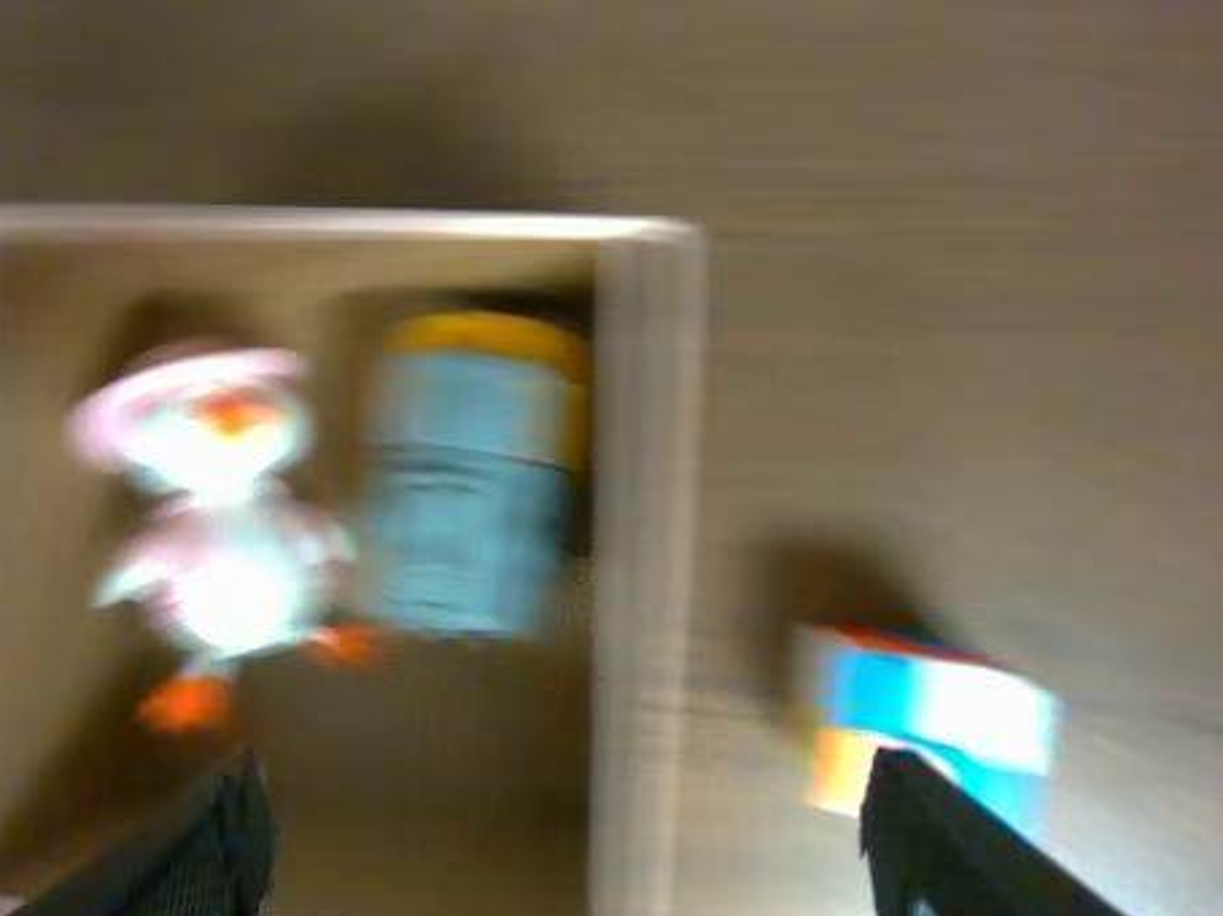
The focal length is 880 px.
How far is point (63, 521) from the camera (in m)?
0.270
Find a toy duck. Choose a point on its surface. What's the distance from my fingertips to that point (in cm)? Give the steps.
Where the fingertips would meet: at (545, 803), depth ~ 9.5 cm
Toy duck: at (197, 427), depth ~ 26.9 cm
Forward = object depth - fingertip depth = 26.9 - 9.5 = 17.4 cm
Right of the fingertips ~ -10.7 cm
Down from the fingertips ~ -5.2 cm
Total distance = sqrt(forward**2 + right**2 + down**2) = sqrt(17.4**2 + (-10.7)**2 + (-5.2)**2) = 21.1 cm
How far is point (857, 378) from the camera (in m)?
0.304
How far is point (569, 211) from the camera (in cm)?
31.3
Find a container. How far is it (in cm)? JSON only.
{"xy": [467, 763], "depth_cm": 31.4}
